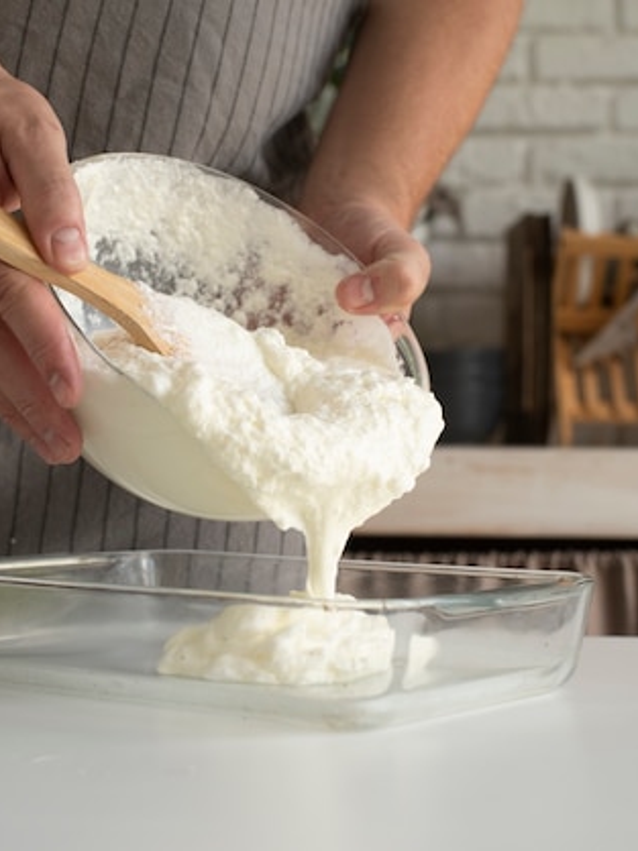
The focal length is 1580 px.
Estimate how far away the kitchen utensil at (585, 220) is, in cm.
175.6
